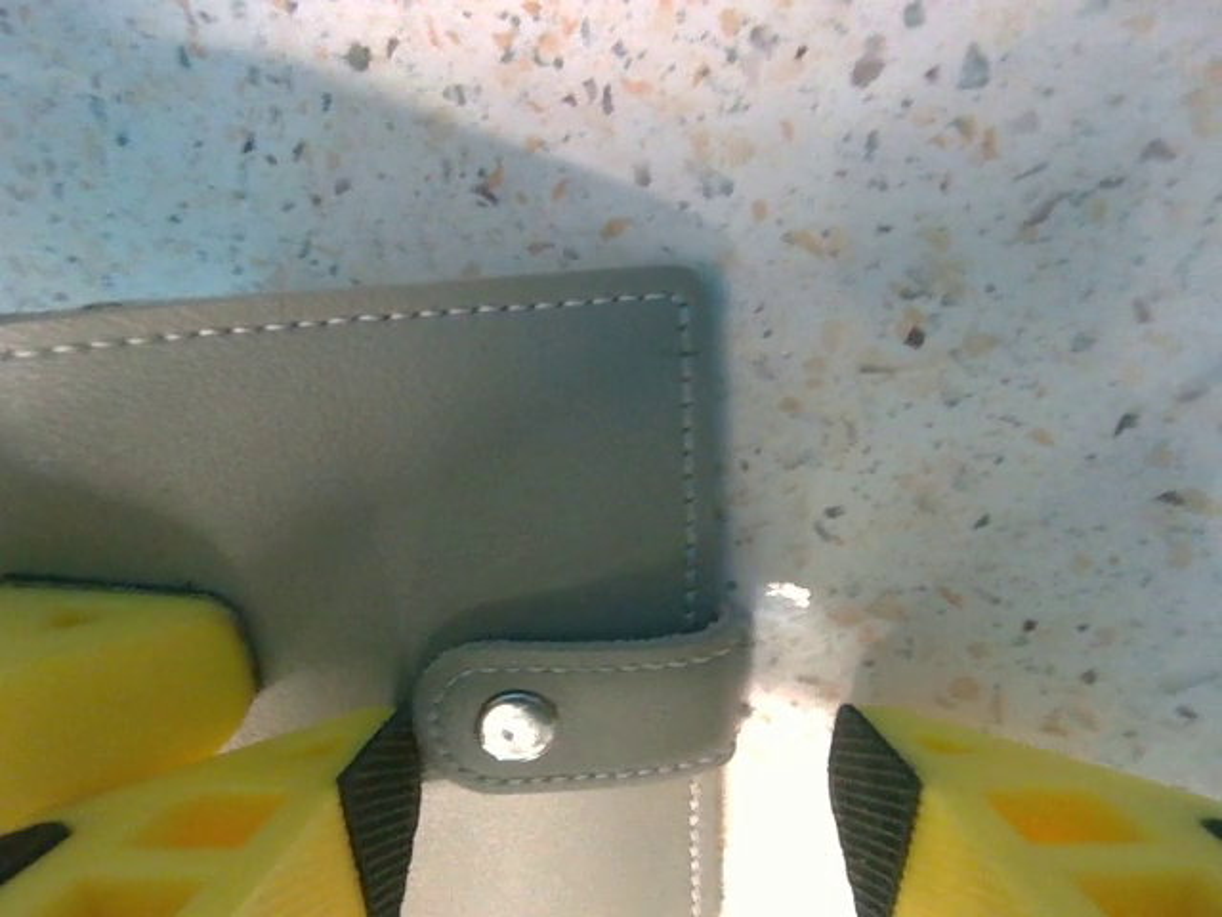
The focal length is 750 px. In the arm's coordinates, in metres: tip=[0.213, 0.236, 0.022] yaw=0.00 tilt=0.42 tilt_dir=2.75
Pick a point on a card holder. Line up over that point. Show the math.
Card holder: at (382, 440)
Spot straight below the gripper: (624, 744)
Gap right in the picture ≈ -0.028 m
Gap up in the picture ≈ 0.038 m
Picture right, in the arm's axes = (cos(yaw), sin(yaw)) = (cos(0.00), sin(0.00)) = (1.000, 0.000)
Picture up, in the arm's axes = (-sin(yaw), cos(yaw)) = (0.000, 1.000)
Move = gap right × picture right + gap up × picture up = -0.028 × (1.000, 0.000) + 0.038 × (0.000, 1.000) = (-0.028, 0.038) m
New position = tip + move = (0.213, 0.236) + (-0.028, 0.038) = (0.185, 0.274) m
Length of the move = √((-0.028)² + 0.038²) = 0.047 m
Lined up before the move (within 0.02 m)? 0.047 ≥ 0.02, so no
